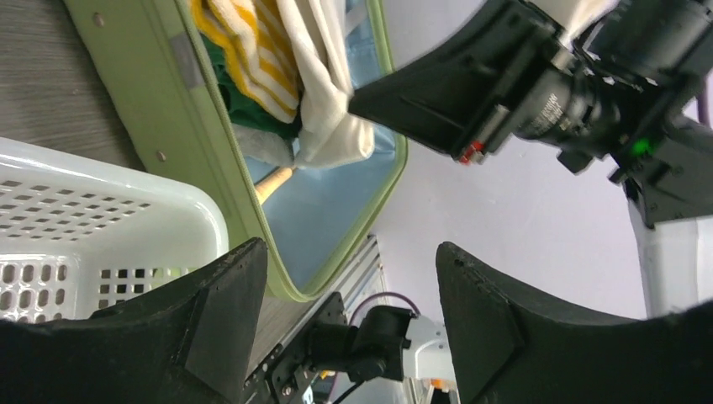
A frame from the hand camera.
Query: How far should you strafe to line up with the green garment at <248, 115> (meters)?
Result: 0.097 meters left, roughly.
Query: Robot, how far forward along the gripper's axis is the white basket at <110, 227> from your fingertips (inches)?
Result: About 2.2 inches along the axis.
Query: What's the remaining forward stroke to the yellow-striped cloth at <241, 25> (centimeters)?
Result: Still 15.6 centimeters.
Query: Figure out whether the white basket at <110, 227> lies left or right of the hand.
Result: Left!
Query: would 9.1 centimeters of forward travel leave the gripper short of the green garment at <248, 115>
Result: yep
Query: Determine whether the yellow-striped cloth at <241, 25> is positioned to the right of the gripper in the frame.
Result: nope
